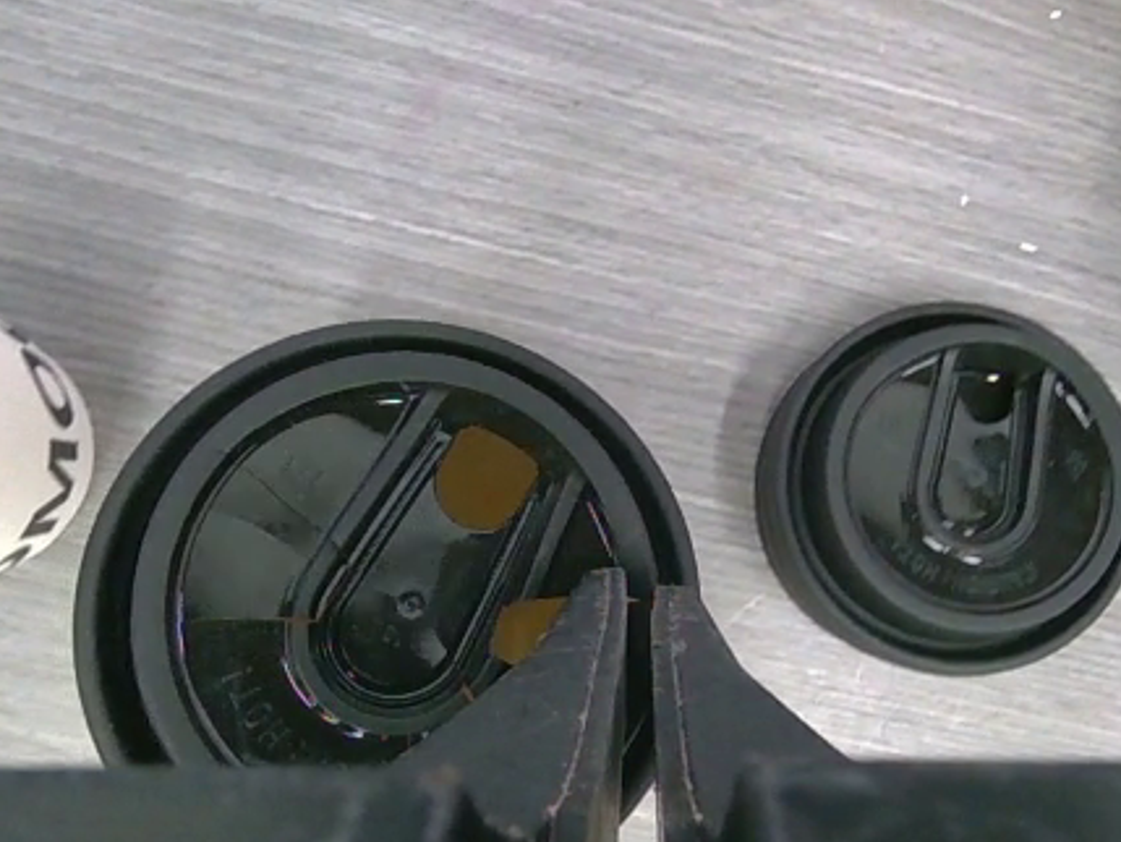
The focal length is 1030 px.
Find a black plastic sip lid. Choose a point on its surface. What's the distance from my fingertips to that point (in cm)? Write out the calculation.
Where the fingertips would meet: pixel (635, 614), depth ~ 14.9 cm
Black plastic sip lid: pixel (949, 492), depth ~ 23.1 cm
Ahead = object depth - fingertip depth = 23.1 - 14.9 = 8.2 cm
Right of the fingertips ~ 6.9 cm
Down from the fingertips ~ -1.7 cm
Straight-line distance = sqrt(ahead**2 + right**2 + down**2) = sqrt(8.2**2 + 6.9**2 + (-1.7)**2) = 10.9 cm
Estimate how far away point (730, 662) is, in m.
0.11
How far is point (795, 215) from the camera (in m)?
0.27
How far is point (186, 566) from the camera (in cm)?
14.5
